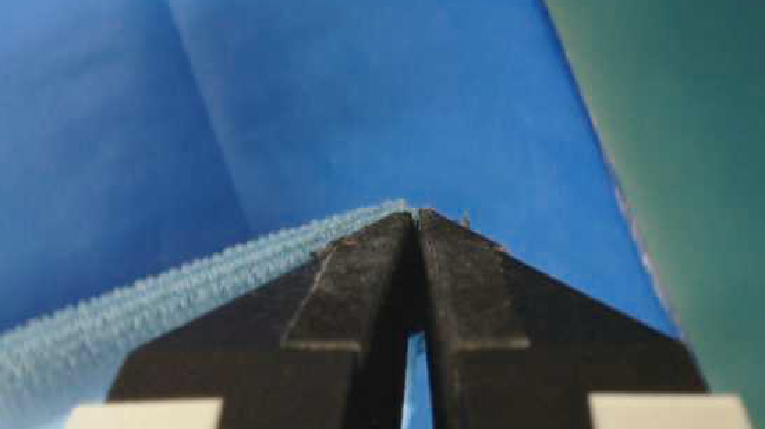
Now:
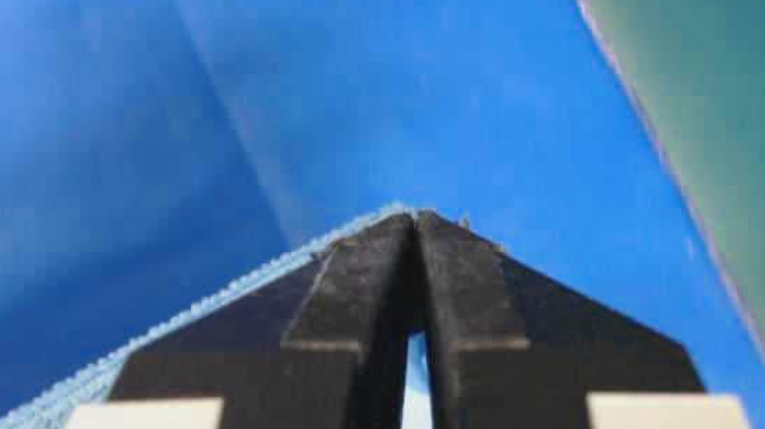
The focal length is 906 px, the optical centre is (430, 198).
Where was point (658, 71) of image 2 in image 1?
[713, 322]
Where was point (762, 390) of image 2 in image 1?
out of view
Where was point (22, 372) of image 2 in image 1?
out of view
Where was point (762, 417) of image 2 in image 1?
out of view
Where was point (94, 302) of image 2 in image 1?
out of view
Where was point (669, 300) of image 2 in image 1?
out of view
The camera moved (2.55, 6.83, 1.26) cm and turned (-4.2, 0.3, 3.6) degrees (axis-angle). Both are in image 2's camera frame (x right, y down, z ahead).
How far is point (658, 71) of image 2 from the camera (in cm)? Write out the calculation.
Same point in image 1: (713, 322)
Lens distortion: small
Without the rotation = (713, 322) rotated by (4.2, -0.3, -3.6) degrees = (711, 237)
Parallax in y = 237 - 71 = 166 px
Pixels from centre = 237 - 198 = 39 px
Depth = (focal length * move down - pixels from centre * move ahead) / parallax = (906 * 6.83 - 39 * 1.26) / 166 = (6187.98 - 49.14) / 166 = 6138.84 / 166 = 37.0 cm
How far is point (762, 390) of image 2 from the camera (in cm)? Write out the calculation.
Same point in image 1: out of view, so can't triangulate
Depth by eye: about 34.7 cm
